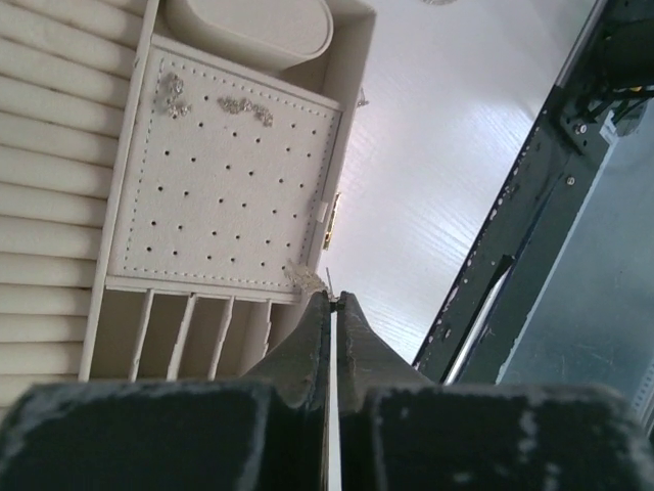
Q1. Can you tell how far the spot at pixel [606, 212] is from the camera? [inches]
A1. around 20.0 inches

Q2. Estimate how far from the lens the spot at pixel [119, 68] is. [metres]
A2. around 0.189 metres

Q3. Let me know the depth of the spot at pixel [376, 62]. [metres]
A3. around 0.325 metres

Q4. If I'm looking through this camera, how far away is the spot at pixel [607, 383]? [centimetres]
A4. around 59.1 centimetres

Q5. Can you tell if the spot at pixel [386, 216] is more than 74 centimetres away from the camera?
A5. no

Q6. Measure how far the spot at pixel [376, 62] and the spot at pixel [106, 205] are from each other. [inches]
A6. around 8.6 inches

